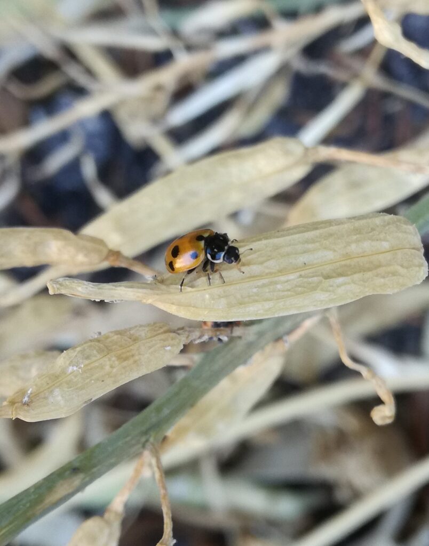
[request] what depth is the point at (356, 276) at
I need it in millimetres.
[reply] 61 millimetres, roughly.
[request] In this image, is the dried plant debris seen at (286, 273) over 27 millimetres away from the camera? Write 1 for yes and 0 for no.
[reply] 1
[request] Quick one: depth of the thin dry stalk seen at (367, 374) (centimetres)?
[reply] The thin dry stalk seen at (367, 374) sits about 6.7 centimetres away.
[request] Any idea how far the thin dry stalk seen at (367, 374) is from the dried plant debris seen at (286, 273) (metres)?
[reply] About 0.012 metres apart.
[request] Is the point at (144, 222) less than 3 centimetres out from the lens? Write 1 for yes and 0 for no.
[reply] 0
